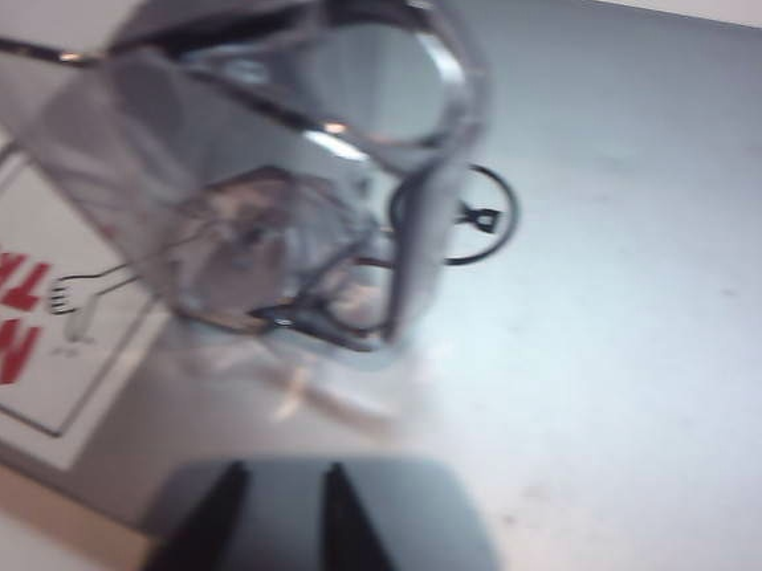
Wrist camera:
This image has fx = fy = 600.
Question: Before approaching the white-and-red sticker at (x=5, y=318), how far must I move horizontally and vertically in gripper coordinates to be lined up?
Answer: left 0.093 meters; down 0.029 meters

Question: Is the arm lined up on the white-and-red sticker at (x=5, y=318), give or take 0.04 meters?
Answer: no

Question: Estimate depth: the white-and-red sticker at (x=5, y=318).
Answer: approximately 0.179 meters

